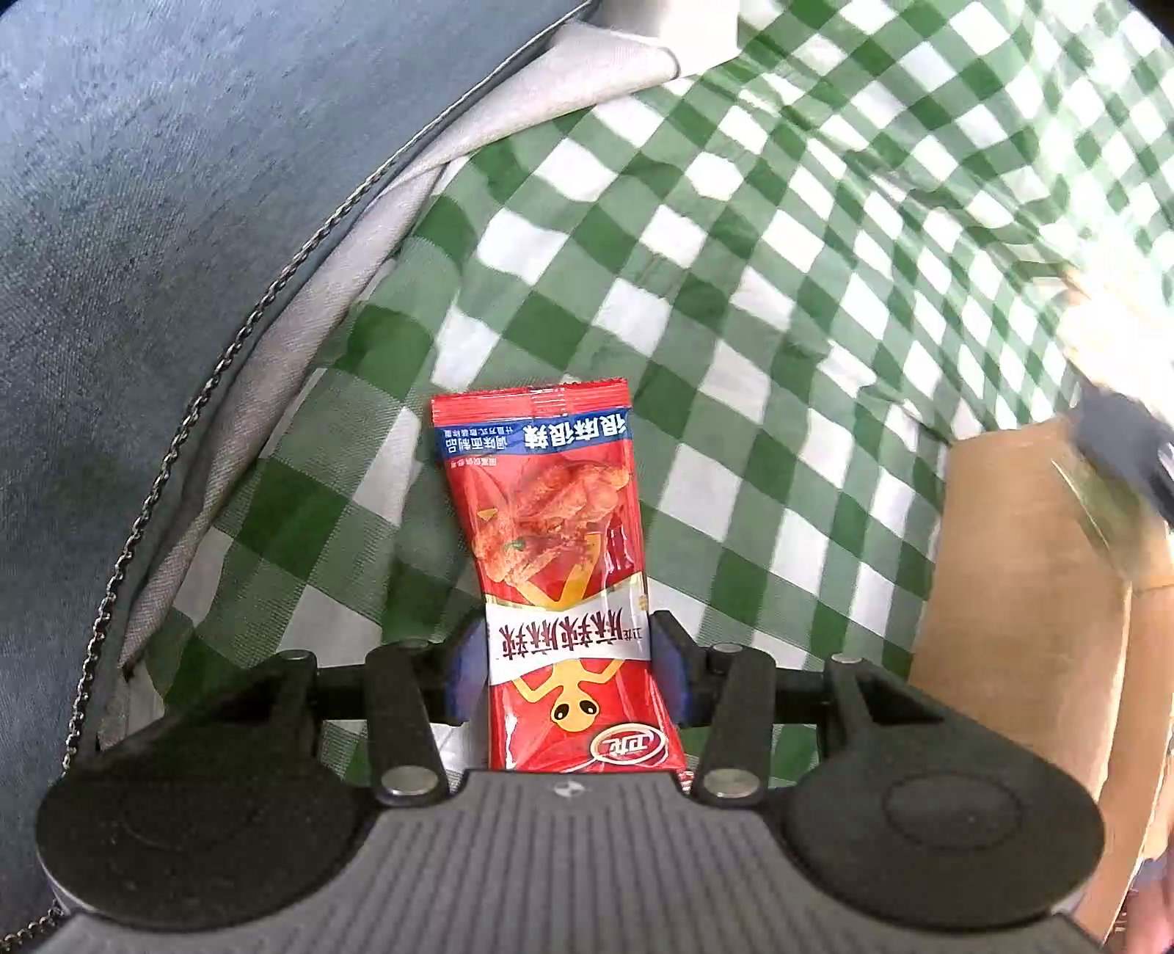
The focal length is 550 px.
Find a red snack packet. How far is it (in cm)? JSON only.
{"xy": [540, 468], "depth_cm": 15.6}
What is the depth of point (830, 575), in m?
0.242
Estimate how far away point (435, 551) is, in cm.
17.5
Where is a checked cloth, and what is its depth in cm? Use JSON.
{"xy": [817, 246], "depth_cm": 27.9}
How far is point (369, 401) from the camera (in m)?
0.150
